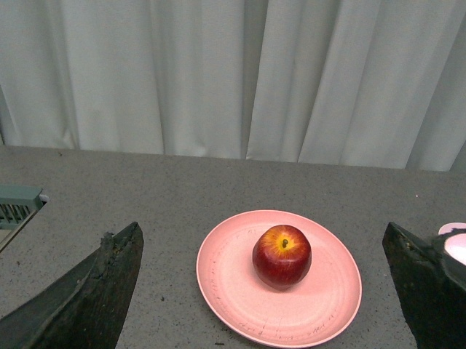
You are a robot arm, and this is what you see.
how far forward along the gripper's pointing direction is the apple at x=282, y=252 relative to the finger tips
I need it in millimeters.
That'd be 195 mm.
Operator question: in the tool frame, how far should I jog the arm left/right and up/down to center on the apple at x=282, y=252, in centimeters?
Move the gripper 5 cm to the right and 20 cm down.
